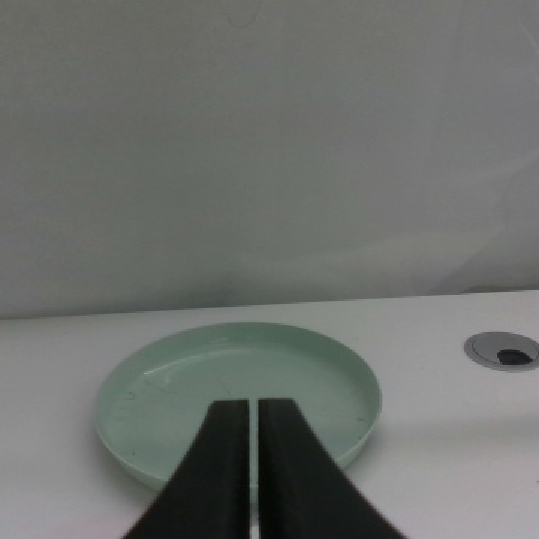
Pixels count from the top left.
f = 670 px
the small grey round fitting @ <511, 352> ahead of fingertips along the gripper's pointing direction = 35.7 centimetres.
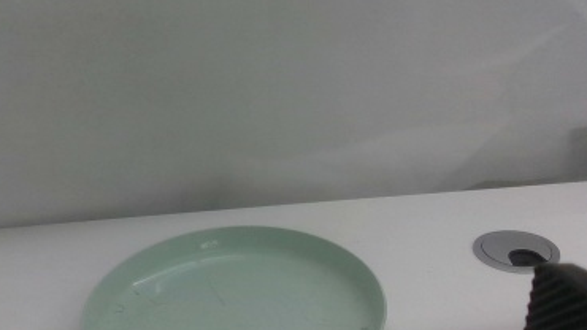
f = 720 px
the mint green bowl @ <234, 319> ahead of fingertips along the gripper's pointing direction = 28.3 centimetres.
